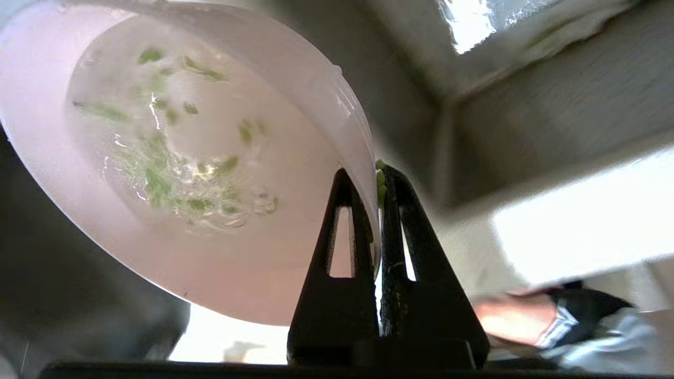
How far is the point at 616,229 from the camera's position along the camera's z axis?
25.3 centimetres

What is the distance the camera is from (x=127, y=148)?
0.546ft

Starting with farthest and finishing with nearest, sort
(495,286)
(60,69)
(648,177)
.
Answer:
(495,286) → (648,177) → (60,69)

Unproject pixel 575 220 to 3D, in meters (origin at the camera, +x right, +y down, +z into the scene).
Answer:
(0.179, 0.022, 0.259)

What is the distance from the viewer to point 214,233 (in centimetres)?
18.5

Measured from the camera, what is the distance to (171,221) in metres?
0.183

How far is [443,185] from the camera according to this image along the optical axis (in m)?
0.327

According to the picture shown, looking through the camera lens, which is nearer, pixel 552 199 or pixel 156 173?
pixel 156 173

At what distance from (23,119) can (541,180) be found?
0.328 m

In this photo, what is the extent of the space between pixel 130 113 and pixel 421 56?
0.336 m

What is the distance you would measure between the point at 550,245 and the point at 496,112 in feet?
0.558

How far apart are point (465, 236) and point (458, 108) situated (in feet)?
0.600

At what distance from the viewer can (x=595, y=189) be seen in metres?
0.248

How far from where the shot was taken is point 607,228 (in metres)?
0.255

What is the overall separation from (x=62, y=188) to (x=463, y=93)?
0.402m

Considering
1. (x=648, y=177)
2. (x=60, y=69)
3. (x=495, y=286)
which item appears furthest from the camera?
(x=495, y=286)

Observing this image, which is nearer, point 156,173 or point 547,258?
point 156,173

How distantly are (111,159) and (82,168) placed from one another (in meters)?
0.013

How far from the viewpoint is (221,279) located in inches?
7.14

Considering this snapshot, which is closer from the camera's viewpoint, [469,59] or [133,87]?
[133,87]

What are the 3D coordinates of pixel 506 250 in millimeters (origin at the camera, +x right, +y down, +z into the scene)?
(144, 51, 295)

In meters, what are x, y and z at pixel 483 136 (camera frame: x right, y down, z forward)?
(0.157, -0.060, 0.373)

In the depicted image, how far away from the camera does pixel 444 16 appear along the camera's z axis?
1.232 feet
